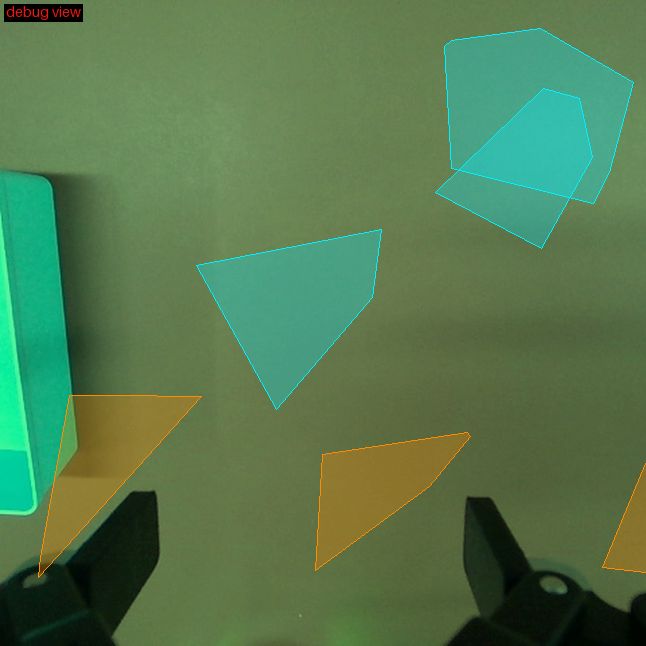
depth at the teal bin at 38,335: 488 millimeters
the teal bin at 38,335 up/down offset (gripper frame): Up: 27 millimeters
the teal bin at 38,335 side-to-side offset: Left: 279 millimeters
